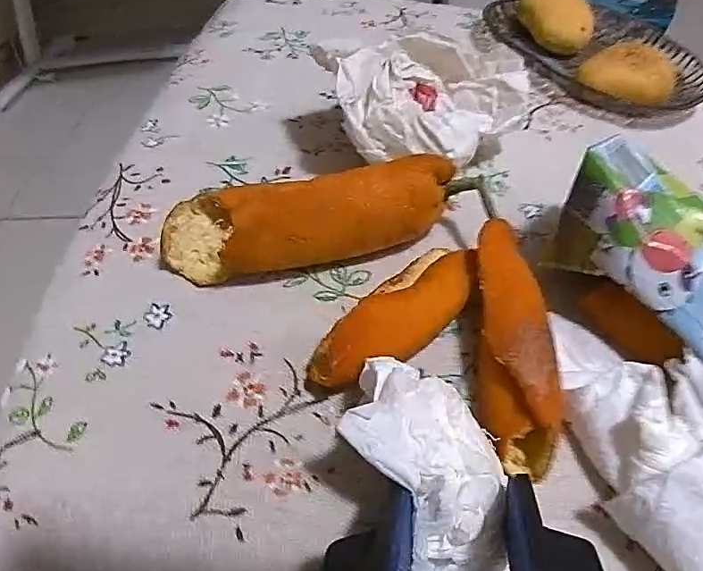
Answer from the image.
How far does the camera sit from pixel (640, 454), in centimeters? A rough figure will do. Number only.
12
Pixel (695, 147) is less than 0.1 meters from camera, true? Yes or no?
No
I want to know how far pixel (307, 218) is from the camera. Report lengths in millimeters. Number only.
168
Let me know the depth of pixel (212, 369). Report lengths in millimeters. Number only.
152
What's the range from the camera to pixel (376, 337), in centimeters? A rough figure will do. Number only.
14
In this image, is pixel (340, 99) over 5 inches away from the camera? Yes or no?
Yes
